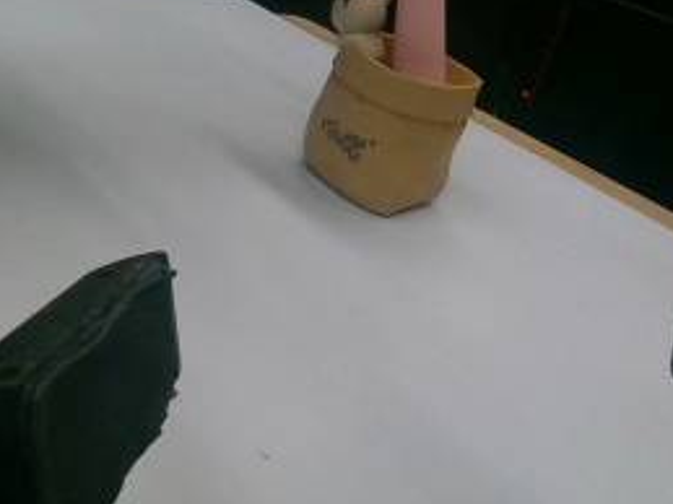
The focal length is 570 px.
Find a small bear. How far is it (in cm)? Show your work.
Location: (357, 11)
Opposite edges: (334, 12), (382, 20)
Span in the image = sqrt((382 - 334)**2 + (20 - 12)**2) = 49 px
Actual span ~ 2.4 cm
Distance from the camera = focal length * actual span / span in the image = 570 * 2.4 / 49 = 27.9 cm
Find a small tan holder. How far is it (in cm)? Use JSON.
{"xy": [388, 118], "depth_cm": 27.7}
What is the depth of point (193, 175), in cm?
29.1
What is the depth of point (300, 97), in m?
0.424
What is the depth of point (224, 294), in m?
0.222
